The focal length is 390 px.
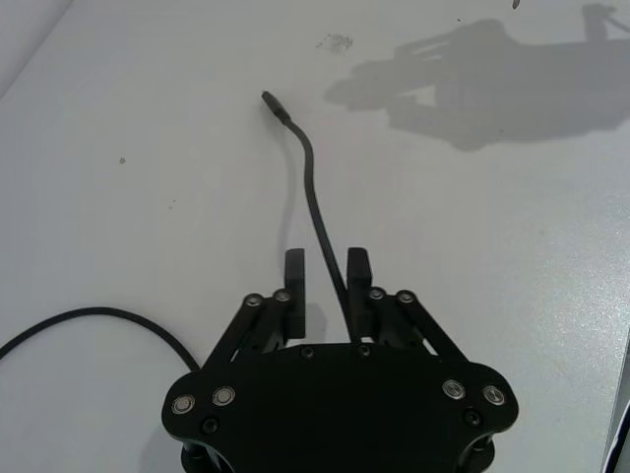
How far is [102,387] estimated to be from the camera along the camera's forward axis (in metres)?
0.23

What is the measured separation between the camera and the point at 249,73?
29.6 cm

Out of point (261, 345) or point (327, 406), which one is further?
point (261, 345)

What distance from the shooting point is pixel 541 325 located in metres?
0.19

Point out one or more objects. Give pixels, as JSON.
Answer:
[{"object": "long thin black data cable", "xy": [310, 197]}]

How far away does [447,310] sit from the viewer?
20.3 cm

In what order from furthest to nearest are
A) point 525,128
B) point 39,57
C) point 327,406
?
point 39,57
point 525,128
point 327,406

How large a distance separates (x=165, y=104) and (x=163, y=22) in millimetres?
97

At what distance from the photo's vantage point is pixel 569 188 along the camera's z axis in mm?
211

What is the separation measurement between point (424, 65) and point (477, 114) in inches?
2.10

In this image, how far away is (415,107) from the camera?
251mm

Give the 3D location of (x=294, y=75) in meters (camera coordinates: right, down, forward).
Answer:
(-0.015, -0.122, 0.284)

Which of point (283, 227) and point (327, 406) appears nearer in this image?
point (327, 406)

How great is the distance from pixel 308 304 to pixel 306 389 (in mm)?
121

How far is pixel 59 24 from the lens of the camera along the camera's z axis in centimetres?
37.9

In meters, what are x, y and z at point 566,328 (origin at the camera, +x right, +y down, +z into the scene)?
(0.123, 0.043, 0.188)

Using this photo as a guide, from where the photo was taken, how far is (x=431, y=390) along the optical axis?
0.329ft

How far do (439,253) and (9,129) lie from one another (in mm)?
376
